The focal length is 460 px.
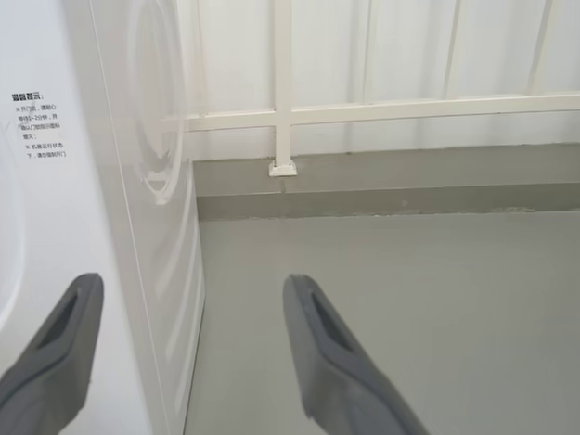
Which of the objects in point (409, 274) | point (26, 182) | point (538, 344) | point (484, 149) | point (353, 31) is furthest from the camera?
point (484, 149)

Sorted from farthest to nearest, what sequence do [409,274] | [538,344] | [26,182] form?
[409,274] → [538,344] → [26,182]

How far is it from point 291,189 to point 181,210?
0.510 m

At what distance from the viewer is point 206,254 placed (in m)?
0.963

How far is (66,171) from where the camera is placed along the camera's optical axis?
0.299m

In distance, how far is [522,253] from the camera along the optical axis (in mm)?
973

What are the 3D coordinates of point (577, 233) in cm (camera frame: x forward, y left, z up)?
(103.5, -55.4, -3.1)

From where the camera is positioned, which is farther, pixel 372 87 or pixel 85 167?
pixel 372 87

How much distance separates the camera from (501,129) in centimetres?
122.0

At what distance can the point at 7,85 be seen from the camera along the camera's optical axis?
0.871 ft

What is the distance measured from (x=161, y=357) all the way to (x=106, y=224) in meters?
0.206

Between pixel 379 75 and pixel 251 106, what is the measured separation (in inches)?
11.37

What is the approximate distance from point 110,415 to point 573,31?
3.803 ft

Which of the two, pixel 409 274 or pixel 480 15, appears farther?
pixel 480 15

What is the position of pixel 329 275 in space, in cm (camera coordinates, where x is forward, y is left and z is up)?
(91.2, -7.1, -11.0)

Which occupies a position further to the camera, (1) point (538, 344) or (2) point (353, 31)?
(2) point (353, 31)

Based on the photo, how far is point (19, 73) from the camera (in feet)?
0.863

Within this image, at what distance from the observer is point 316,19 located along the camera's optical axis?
1003 millimetres

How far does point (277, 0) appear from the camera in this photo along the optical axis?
0.933 meters

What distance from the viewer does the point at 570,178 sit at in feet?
3.611

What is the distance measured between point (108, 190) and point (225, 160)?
906 millimetres

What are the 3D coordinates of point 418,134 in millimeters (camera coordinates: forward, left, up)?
(1208, -304, 202)

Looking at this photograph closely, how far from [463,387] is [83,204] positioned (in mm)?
593
